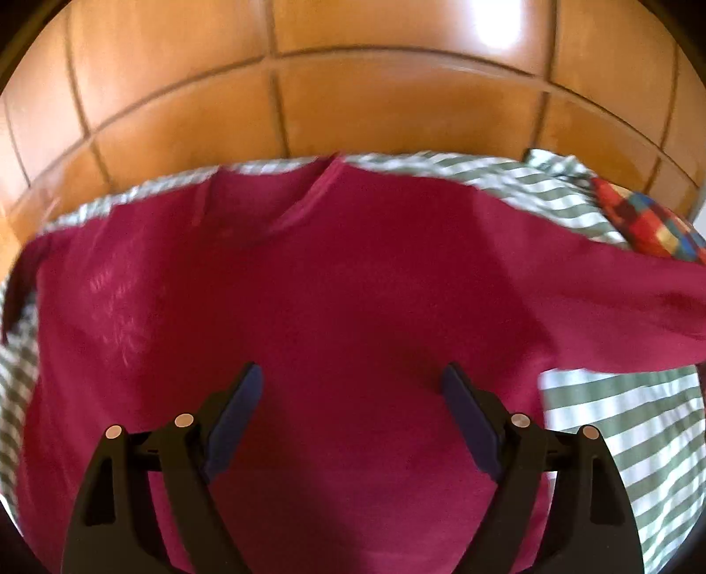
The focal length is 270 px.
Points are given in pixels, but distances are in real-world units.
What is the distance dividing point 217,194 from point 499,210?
25.0cm

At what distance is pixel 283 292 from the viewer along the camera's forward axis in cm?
16.2

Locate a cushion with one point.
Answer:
(649, 230)

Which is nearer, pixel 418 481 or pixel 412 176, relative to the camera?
pixel 418 481

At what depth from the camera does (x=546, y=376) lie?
0.420ft

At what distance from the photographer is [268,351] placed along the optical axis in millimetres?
141

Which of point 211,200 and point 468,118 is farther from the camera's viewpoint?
point 468,118

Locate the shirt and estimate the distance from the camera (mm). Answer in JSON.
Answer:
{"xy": [309, 287], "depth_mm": 164}

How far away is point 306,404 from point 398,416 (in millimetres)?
45

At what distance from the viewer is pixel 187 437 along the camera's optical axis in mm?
63

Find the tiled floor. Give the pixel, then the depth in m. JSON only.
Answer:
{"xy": [353, 102], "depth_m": 0.294}

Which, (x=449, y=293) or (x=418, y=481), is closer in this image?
(x=418, y=481)

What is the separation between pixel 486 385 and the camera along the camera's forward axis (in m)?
0.125

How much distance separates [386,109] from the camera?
300mm

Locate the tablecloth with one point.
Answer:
(618, 424)

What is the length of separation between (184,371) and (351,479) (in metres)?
0.110

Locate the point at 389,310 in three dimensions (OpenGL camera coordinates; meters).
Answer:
(0.021, -0.009, -0.153)

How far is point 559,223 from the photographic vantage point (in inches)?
8.45

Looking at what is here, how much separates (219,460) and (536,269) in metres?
0.213

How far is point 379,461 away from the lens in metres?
0.108

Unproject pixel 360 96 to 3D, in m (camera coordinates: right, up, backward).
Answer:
(0.011, 0.258, -0.288)
